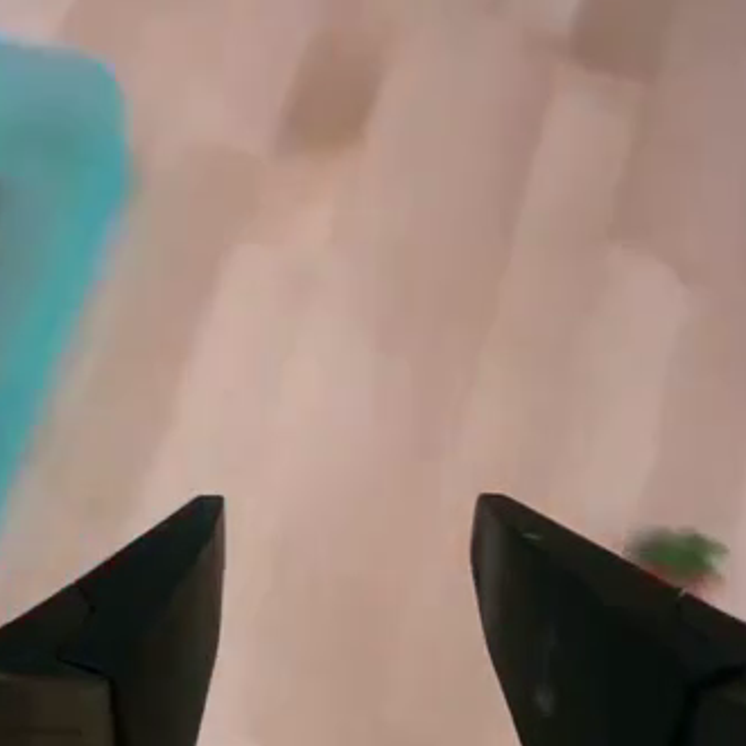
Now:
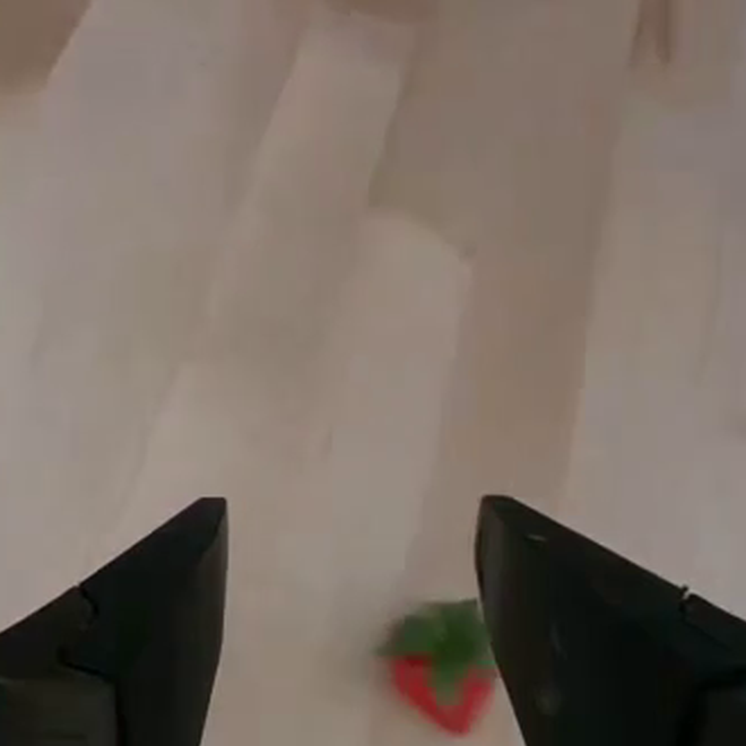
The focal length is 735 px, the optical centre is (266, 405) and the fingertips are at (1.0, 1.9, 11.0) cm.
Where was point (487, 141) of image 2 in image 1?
[701, 178]
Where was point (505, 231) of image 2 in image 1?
[716, 255]
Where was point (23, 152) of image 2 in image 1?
[353, 196]
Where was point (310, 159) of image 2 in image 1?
[562, 198]
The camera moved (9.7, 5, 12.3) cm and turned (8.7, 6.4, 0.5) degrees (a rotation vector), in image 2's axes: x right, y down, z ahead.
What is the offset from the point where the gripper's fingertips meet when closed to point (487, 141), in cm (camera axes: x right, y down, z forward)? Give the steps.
In image 1: (701, 178)
Lens distortion: small
Corrected for the turn = (701, 178) rotated by (-8.7, -6.4, -0.5) degrees = (583, 302)
Parallax in y = 302 - 141 = 161 px
Pixels from centre = 302 - 405 = -103 px
Depth = (focal length * move down - pixels from centre * move ahead) / parallax = (735 * 5 - (-103) * 12.3) / 161 = (3675 - (-1266.9)) / 161 = 4941.9 / 161 = 30.7 cm
Right of the camera = (x - centre x) * depth / focal length = (487 - 266) * 30.7 / 735 = 9.2 cm
Down from the camera = (y - centre y) * depth / focal length = (141 - 405) * 30.7 / 735 = -11.0 cm
From the fingertips = (right, down, depth) - fingertips = (9.2, -11.0, 30.7) - (1.0, 1.9, 11.0) = (8.2, -12.9, 19.7) cm
Is that point where the fingertips would close? no
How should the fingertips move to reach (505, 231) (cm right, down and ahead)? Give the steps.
In image 1: (716, 255)
Lens distortion: small
Corrected for the turn = (716, 255) rotated by (-8.7, -6.4, -0.5) degrees = (602, 371)
Parallax in y = 371 - 231 = 140 px
Pixels from centre = 371 - 405 = -34 px
Depth = (focal length * move down - pixels from centre * move ahead) / parallax = (735 * 5 - (-34) * 12.3) / 140 = (3675 - (-418.2)) / 140 = 4093.2 / 140 = 29.2 cm
Right of the camera = (x - centre x) * depth / focal length = (505 - 266) * 29.2 / 735 = 9.5 cm
Down from the camera = (y - centre y) * depth / focal length = (231 - 405) * 29.2 / 735 = -6.9 cm
From the fingertips = (right, down, depth) - fingertips = (9.5, -6.9, 29.2) - (1.0, 1.9, 11.0) = (8.5, -8.8, 18.2) cm
Is that point where the fingertips would close? no
